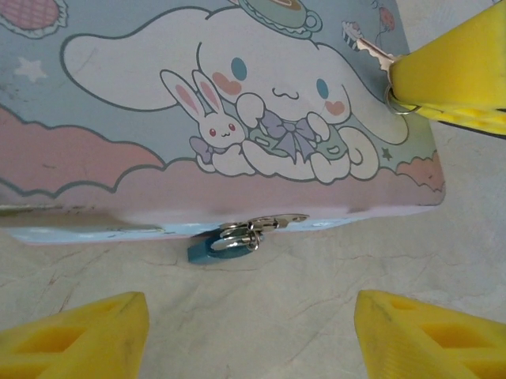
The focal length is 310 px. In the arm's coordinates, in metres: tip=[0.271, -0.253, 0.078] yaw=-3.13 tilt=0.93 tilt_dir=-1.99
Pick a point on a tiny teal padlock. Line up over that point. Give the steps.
Tiny teal padlock: pixel (215, 247)
Spot straight below the gripper: (186, 308)
Error right in the image ≈ 0.000 m
Error up in the image ≈ 0.023 m
Image right, in the arm's axes = (cos(yaw), sin(yaw)) = (cos(-3.13), sin(-3.13)) = (-1.000, -0.012)
Image up, in the arm's axes = (-sin(yaw), cos(yaw)) = (0.012, -1.000)
Move = error right × image right + error up × image up = 0.000 × (-1.000, -0.012) + 0.023 × (0.012, -1.000) = (0.000, -0.023) m
Goal = tip + move = (0.271, -0.253) + (0.000, -0.023) = (0.271, -0.276) m
Length of the move = √(0.000² + (-0.023)²) = 0.023 m
Lined up to begin with (within 0.02 m)? 0.023 ≥ 0.02, so no
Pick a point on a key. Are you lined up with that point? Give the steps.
Key: pixel (368, 49)
Spot straight below the gripper: (186, 308)
Error right in the image ≈ 0.048 m
Error up in the image ≈ 0.105 m
Image right, in the arm's axes = (cos(yaw), sin(yaw)) = (cos(-3.13), sin(-3.13)) = (-1.000, -0.012)
Image up, in the arm's axes = (-sin(yaw), cos(yaw)) = (0.012, -1.000)
Move = error right × image right + error up × image up = 0.048 × (-1.000, -0.012) + 0.105 × (0.012, -1.000) = (-0.047, -0.106) m
Goal = tip + move = (0.271, -0.253) + (-0.047, -0.106) = (0.224, -0.359) m
Length of the move = √((-0.047)² + (-0.106)²) = 0.116 m
Lined up (within 0.02 m)? 0.116 ≥ 0.02, so no
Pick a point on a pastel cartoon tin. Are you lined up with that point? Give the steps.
Pastel cartoon tin: pixel (159, 95)
Spot straight below the gripper: (186, 308)
Error right in the image ≈ -0.036 m
Error up in the image ≈ 0.052 m
Image right, in the arm's axes = (cos(yaw), sin(yaw)) = (cos(-3.13), sin(-3.13)) = (-1.000, -0.012)
Image up, in the arm's axes = (-sin(yaw), cos(yaw)) = (0.012, -1.000)
Move = error right × image right + error up × image up = -0.036 × (-1.000, -0.012) + 0.052 × (0.012, -1.000) = (0.037, -0.052) m
Goal = tip + move = (0.271, -0.253) + (0.037, -0.052) = (0.308, -0.305) m
Length of the move = √(0.037² + (-0.052)²) = 0.064 m
Lined up (within 0.02 m)? 0.064 ≥ 0.02, so no
